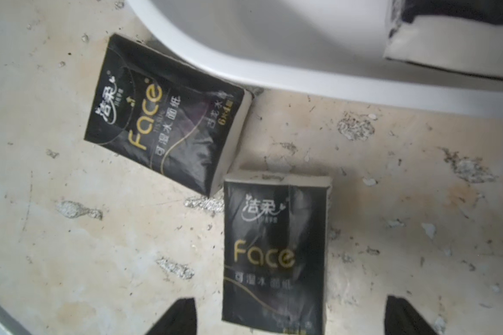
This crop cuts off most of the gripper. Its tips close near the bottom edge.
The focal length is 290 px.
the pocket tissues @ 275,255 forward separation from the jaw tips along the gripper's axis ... 2.6 centimeters.
